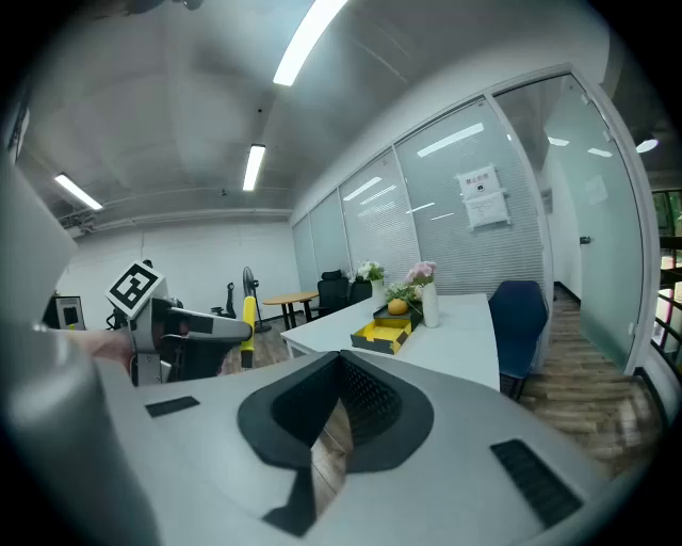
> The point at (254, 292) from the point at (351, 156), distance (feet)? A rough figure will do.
11 feet.
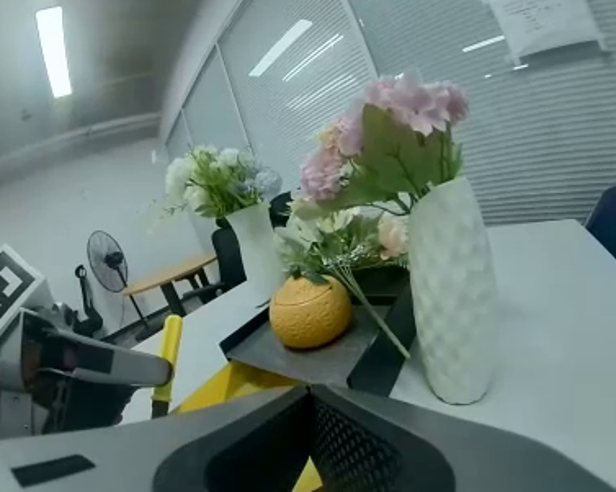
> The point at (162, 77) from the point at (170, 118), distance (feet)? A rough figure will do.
2 feet.
